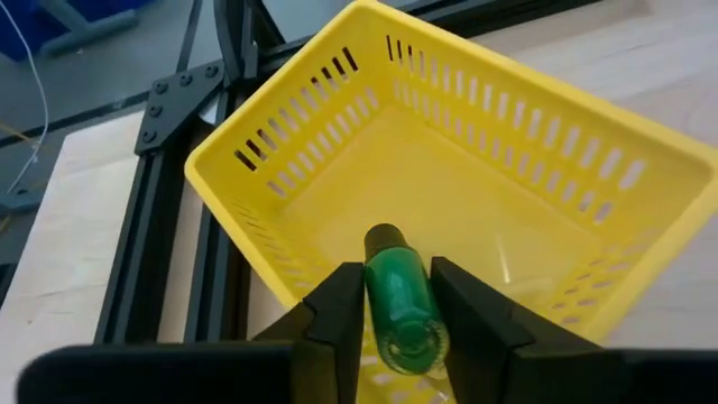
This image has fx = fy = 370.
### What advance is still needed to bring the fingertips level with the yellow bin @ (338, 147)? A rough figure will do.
10 centimetres

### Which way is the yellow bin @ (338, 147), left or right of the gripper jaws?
left

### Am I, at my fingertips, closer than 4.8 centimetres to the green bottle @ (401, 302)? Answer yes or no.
yes

